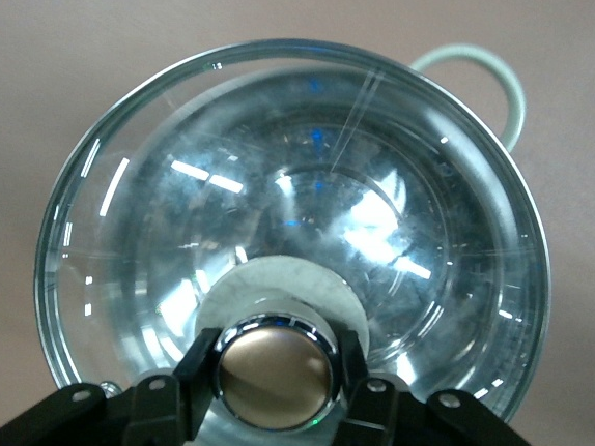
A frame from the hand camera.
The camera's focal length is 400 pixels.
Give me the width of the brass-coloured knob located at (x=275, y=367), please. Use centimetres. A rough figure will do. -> ~4 cm
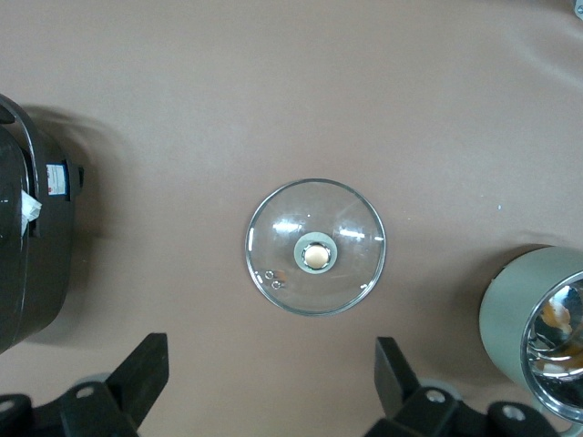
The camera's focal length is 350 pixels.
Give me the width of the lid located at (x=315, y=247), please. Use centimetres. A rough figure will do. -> ~24 cm
